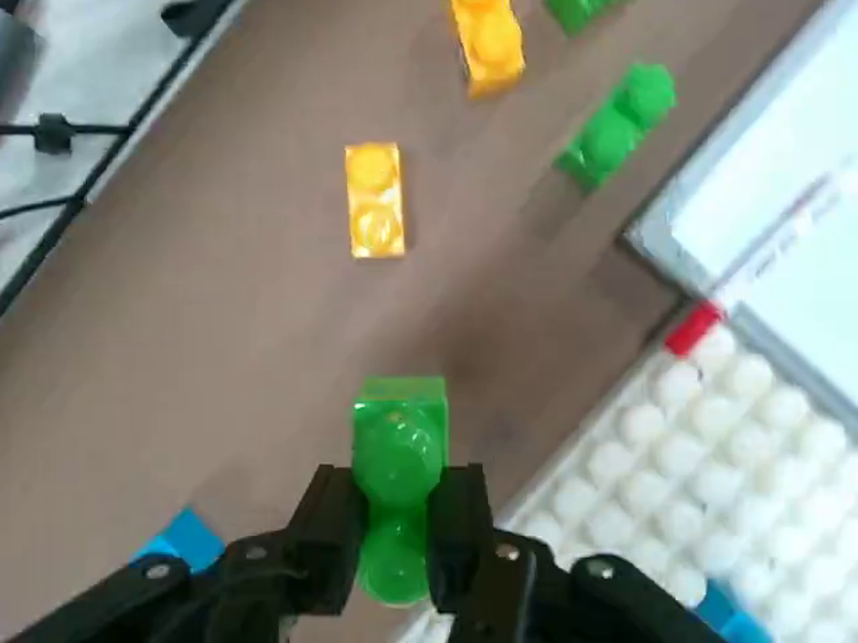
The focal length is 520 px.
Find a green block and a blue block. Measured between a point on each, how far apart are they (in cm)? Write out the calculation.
Green block: pixel (641, 101), depth ≈ 27.5 cm
Blue block: pixel (185, 539), depth ≈ 33.8 cm
Gap across the image ≈ 37.8 cm
Depth gap = 33.8 - 27.5 = 6.3 cm
Distance = √(gap across the image² + depth gap²) = √(37.8² + 6.3²) = 38.3 cm
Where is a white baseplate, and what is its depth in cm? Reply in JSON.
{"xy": [707, 472], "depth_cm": 32.0}
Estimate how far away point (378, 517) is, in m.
0.132
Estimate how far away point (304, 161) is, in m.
0.333
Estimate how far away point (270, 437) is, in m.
0.355
